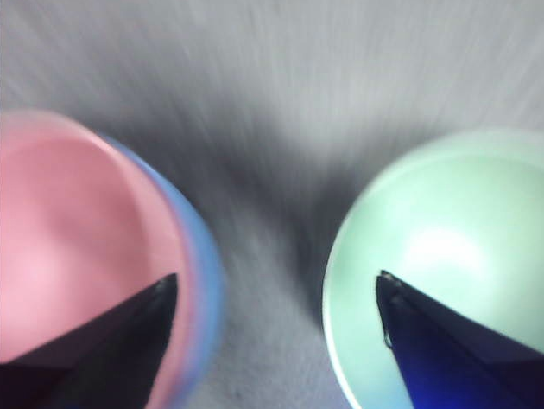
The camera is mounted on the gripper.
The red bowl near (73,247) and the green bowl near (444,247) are 22.3 centimetres apart.
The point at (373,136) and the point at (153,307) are 19.3 centimetres apart.
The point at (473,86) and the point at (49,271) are 28.7 centimetres apart.
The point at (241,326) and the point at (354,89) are 17.3 centimetres apart.
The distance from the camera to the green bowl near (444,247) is 23.7 centimetres.
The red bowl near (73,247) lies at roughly 23.7 centimetres from the camera.
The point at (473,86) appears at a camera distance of 25.7 centimetres.
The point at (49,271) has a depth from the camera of 23.1 centimetres.
